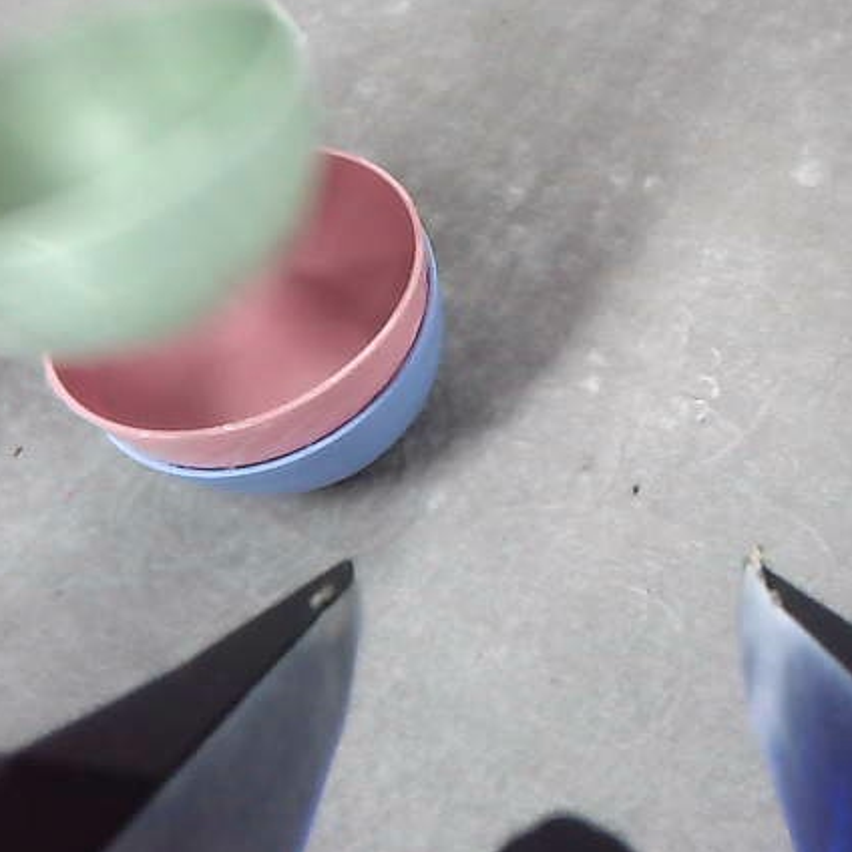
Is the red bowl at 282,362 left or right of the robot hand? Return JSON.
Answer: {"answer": "left"}
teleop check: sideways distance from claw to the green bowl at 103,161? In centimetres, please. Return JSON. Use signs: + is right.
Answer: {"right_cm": -16.8}
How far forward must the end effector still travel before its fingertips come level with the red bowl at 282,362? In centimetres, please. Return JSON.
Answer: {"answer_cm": 29.1}
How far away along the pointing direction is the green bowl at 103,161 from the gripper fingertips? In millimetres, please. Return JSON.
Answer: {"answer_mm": 240}
